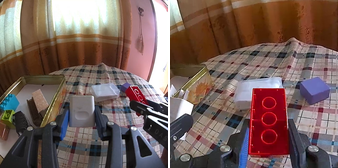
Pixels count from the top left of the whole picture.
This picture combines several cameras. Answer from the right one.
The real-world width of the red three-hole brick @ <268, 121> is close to 3.2 centimeters.
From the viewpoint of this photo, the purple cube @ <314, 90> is 19.8 centimeters away.
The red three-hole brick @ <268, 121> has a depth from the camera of 11.3 centimeters.
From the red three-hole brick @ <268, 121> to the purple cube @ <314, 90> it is 11.3 centimeters.
